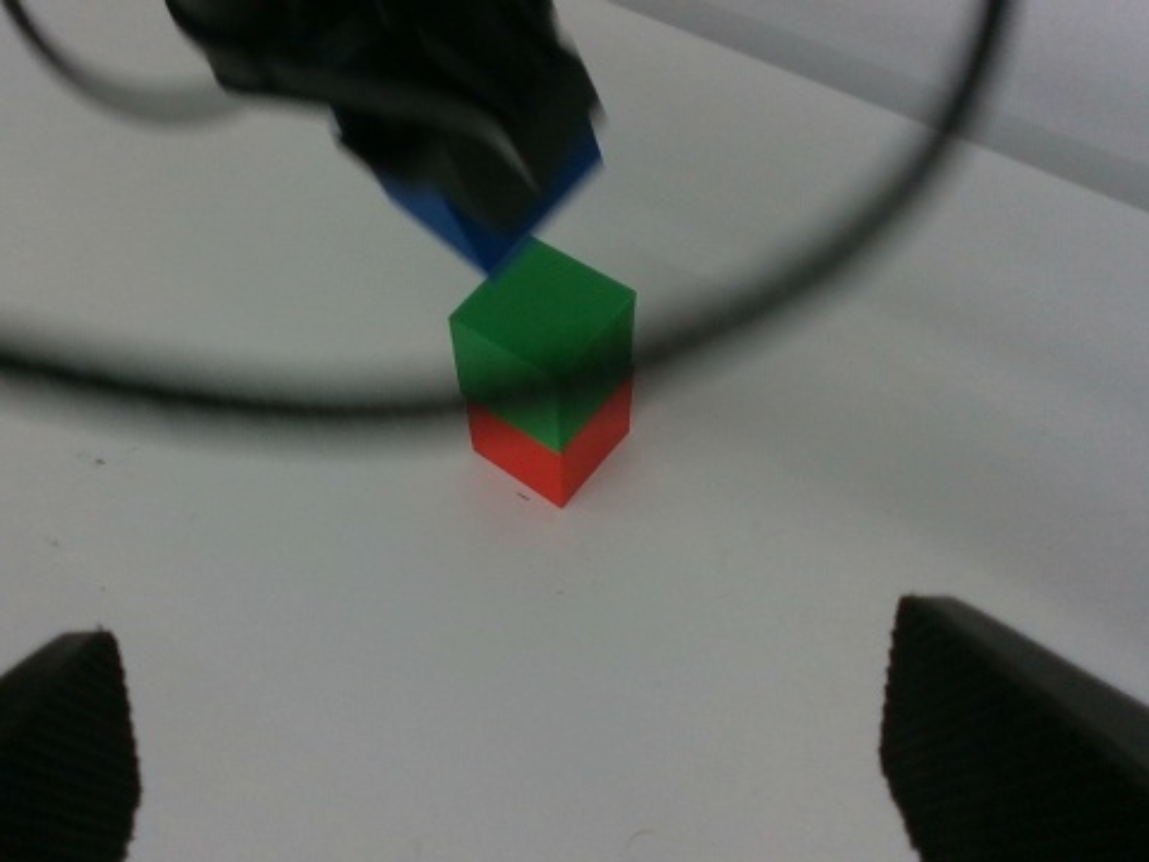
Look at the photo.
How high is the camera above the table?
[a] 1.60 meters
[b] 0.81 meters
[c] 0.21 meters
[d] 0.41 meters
[d] 0.41 meters

